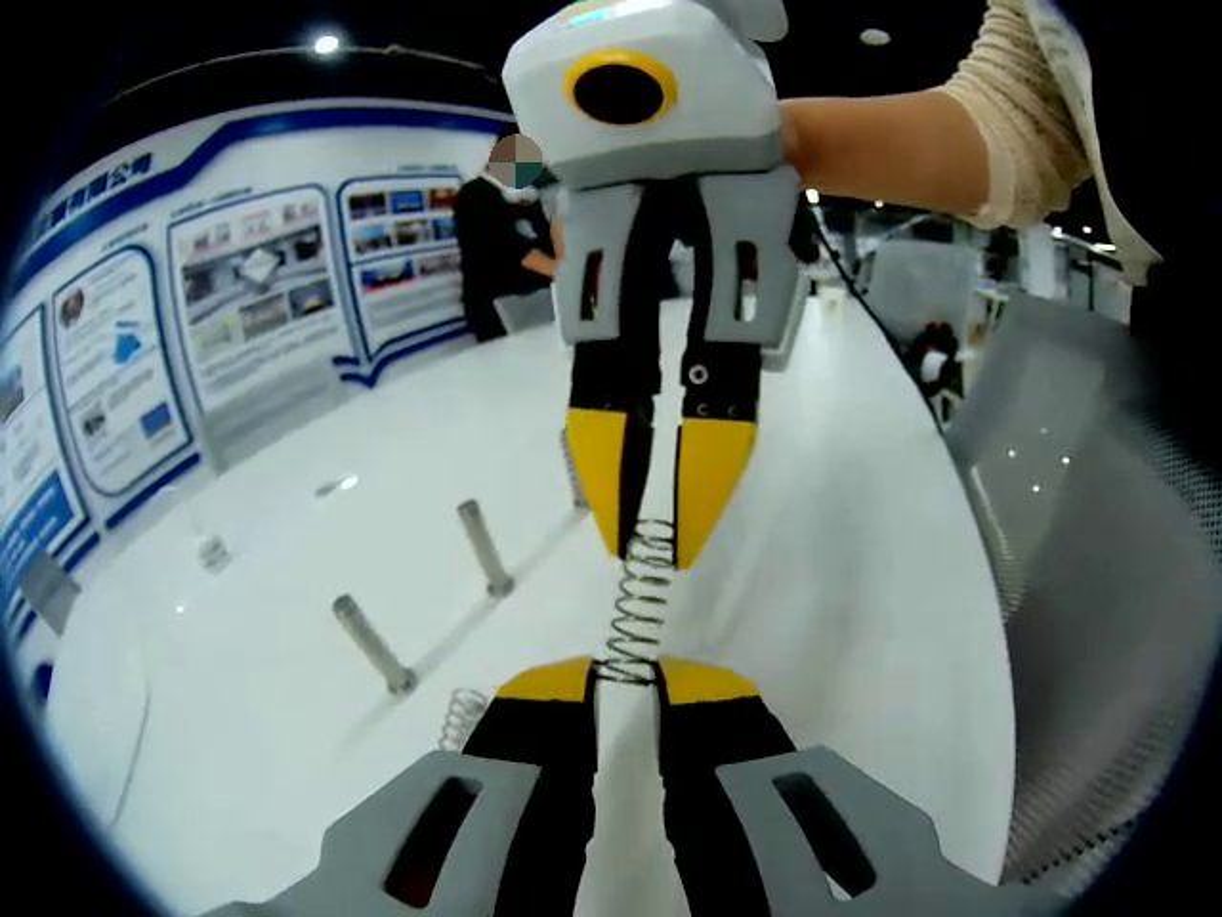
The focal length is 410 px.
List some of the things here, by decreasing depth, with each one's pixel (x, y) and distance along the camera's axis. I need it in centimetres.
- blue white display board: [401, 253], 188.1 cm
- gray mesh chair: [913, 285], 105.1 cm
- metal cylindrical rod: [499, 581], 21.1 cm
- metal cylindrical rod: [398, 679], 15.2 cm

